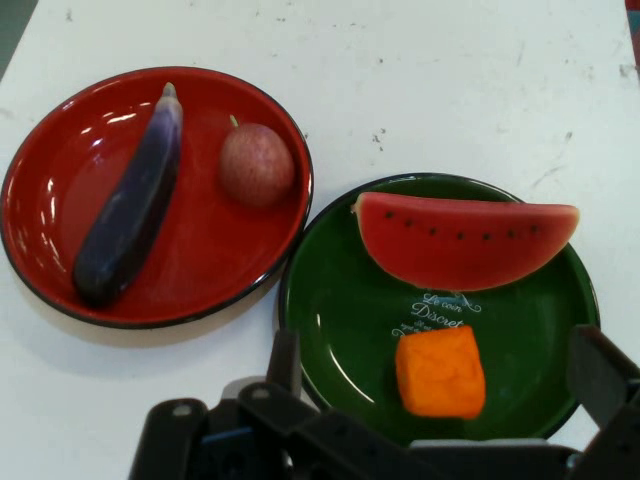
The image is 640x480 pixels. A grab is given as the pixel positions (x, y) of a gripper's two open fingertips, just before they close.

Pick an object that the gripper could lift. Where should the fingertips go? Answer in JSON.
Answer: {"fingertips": [[381, 382], [487, 377]]}

